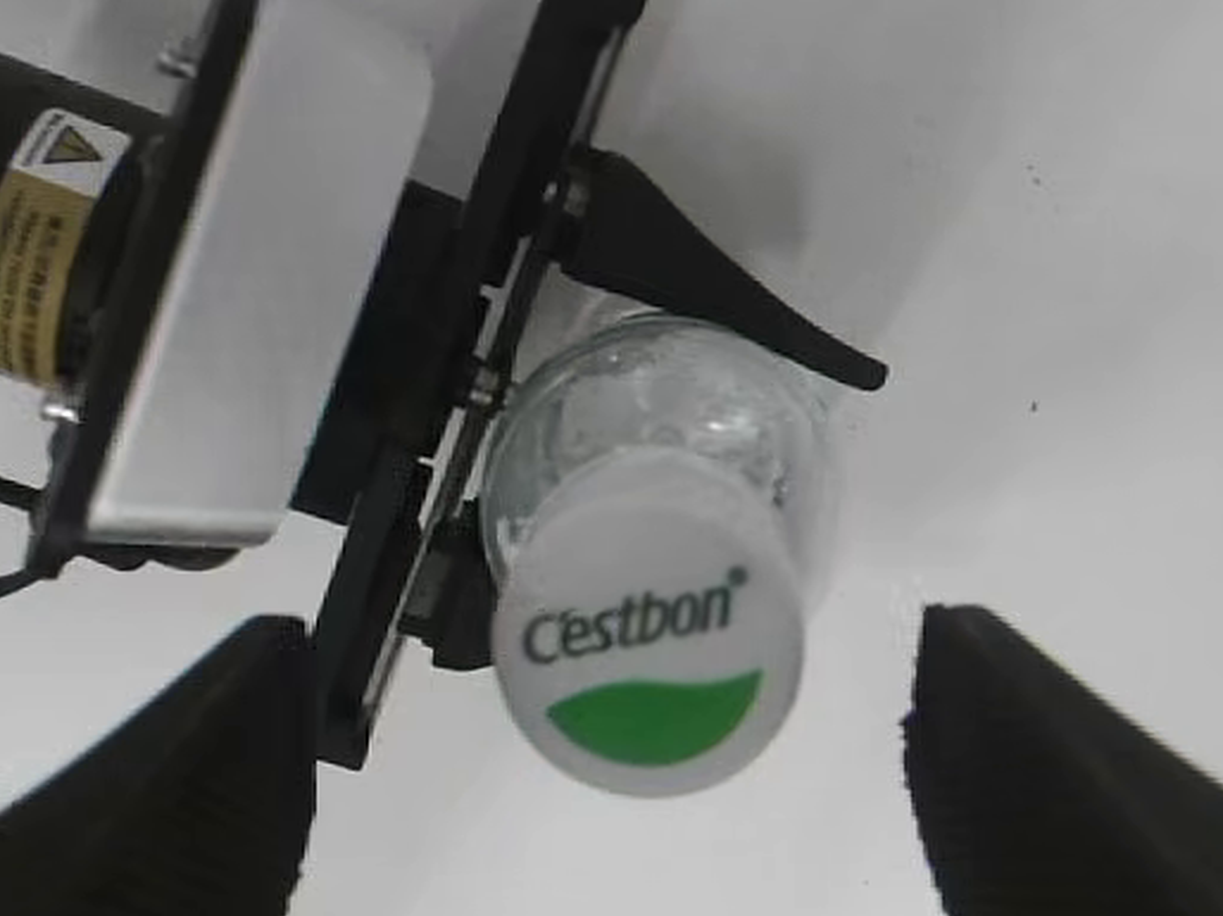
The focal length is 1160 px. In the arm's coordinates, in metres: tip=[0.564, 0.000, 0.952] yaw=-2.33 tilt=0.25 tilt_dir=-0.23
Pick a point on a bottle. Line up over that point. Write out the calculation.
Bottle: at (655, 507)
Where the gripper would land: (615, 699)
Error right in the image ≈ 0.004 m
Error up in the image ≈ 0.020 m
Image right, in the arm's axes = (cos(yaw), sin(yaw)) = (cos(-2.33), sin(-2.33)) = (-0.688, -0.725)
Image up, in the arm's axes = (-sin(yaw), cos(yaw)) = (0.725, -0.688)
Move = error right × image right + error up × image up = 0.004 × (-0.688, -0.725) + 0.020 × (0.725, -0.688) = (0.012, -0.017) m
New position = tip + move = (0.564, 0.000) + (0.012, -0.017) = (0.576, -0.017) m
Length of the move = √(0.012² + (-0.017)²) = 0.021 m
Lined up already (within 0.02 m)? 0.021 ≥ 0.02, so no
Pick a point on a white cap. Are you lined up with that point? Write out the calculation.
White cap: at (650, 629)
Where the gripper would land: (615, 699)
Error right in the image ≈ 0.005 m
Error up in the image ≈ 0.010 m
Image right, in the arm's axes = (cos(yaw), sin(yaw)) = (cos(-2.33), sin(-2.33)) = (-0.688, -0.725)
Image up, in the arm's axes = (-sin(yaw), cos(yaw)) = (0.725, -0.688)
Move = error right × image right + error up × image up = 0.005 × (-0.688, -0.725) + 0.010 × (0.725, -0.688) = (0.004, -0.011) m
New position = tip + move = (0.564, 0.000) + (0.004, -0.011) = (0.568, -0.011) m
Length of the move = √(0.004² + (-0.011)²) = 0.012 m
Lined up (within 0.02 m)? 0.012 < 0.02, so yes
